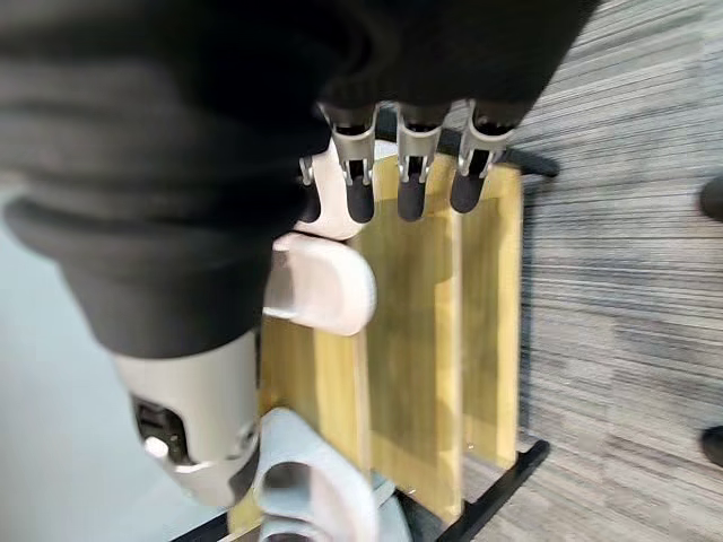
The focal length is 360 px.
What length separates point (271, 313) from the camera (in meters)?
0.396

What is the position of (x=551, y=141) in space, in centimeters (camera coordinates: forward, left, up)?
(59.3, -34.1, 24.2)

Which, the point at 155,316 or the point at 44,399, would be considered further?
the point at 44,399

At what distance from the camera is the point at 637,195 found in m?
0.519

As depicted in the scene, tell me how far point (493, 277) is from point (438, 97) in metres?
0.572

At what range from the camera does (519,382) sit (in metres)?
0.684

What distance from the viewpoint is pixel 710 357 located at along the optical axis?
481 mm

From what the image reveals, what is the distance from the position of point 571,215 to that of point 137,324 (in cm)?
68.1

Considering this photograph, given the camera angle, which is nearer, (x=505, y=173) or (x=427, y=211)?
(x=427, y=211)

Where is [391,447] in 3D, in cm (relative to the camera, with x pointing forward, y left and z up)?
(56.8, -7.1, -25.8)

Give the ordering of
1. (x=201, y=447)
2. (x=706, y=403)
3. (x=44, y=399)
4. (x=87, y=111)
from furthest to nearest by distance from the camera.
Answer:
(x=706, y=403) > (x=44, y=399) > (x=201, y=447) > (x=87, y=111)

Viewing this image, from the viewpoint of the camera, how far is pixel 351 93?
0.068 meters

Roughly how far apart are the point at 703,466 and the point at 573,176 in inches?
18.36

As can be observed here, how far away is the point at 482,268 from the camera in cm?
60.0

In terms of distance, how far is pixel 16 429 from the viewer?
349 millimetres

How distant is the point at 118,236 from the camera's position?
0.042m

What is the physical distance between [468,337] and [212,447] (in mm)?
617

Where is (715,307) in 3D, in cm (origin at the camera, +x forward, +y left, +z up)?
(47.0, -49.4, -2.8)

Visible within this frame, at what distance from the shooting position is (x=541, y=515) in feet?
2.232

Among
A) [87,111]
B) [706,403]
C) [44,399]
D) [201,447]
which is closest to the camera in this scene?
[87,111]

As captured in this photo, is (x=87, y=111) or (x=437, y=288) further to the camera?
(x=437, y=288)

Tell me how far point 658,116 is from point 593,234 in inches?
6.91

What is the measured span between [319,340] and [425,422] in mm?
227
